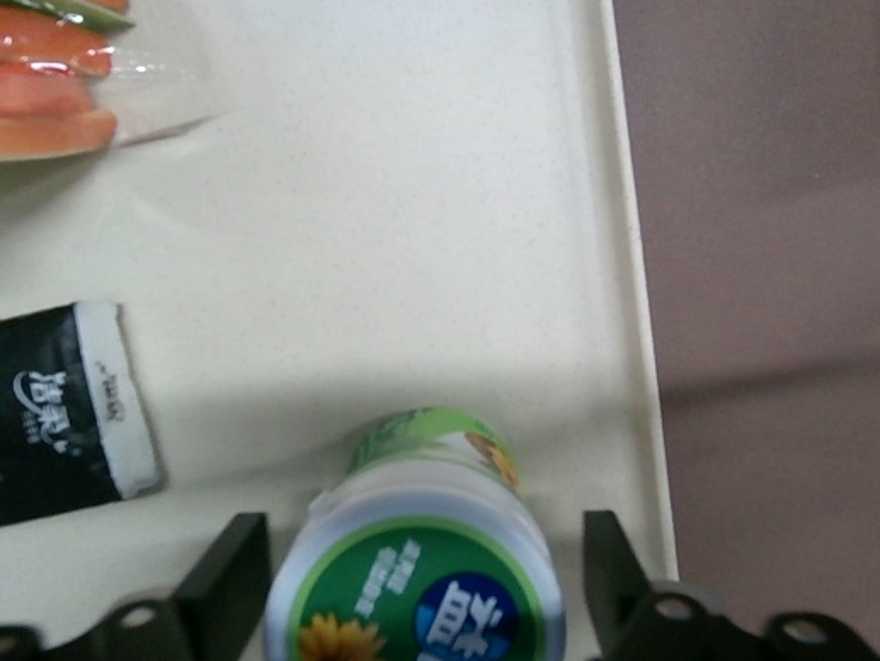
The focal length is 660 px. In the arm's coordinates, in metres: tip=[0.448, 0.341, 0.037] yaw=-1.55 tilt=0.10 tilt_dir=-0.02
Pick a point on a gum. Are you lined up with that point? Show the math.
Gum: pixel (416, 607)
Going straight down, the gripper lands at: (431, 528)
Gap right in the image: about 0.000 m
Gap up in the image: about 0.001 m
Image right, in the arm's axes = (cos(yaw), sin(yaw)) = (cos(-1.55), sin(-1.55)) = (0.021, -1.000)
Image up, in the arm's axes = (-sin(yaw), cos(yaw)) = (1.000, 0.021)
Move = gap right * image right + gap up * image up = 0.000 * (0.021, -1.000) + 0.001 * (1.000, 0.021) = (0.001, 0.000) m
New position = tip + move = (0.448, 0.341) + (0.001, 0.000) = (0.449, 0.341) m
Distance to move = sqrt(0.001^2 + 0.000^2) = 0.001 m
Lined up (within 0.02 m)? 0.001 < 0.02, so yes
